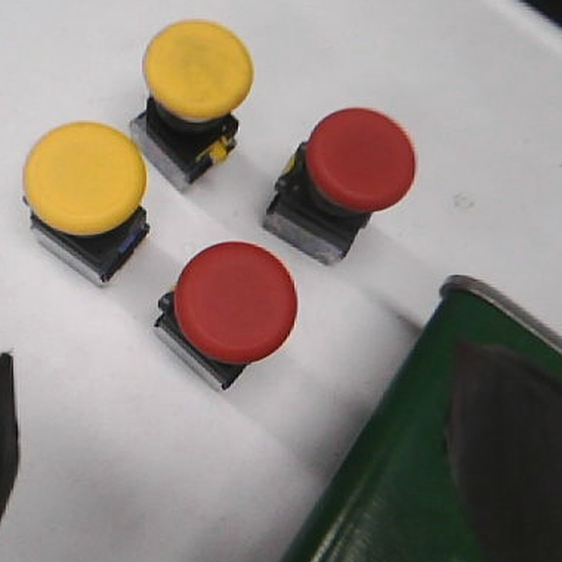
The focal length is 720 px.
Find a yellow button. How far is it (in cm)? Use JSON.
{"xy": [85, 172], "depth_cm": 22.9}
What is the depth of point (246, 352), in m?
0.220
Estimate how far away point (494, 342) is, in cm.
23.5
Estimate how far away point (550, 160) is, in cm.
34.3
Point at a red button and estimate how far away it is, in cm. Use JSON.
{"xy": [235, 292], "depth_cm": 22.4}
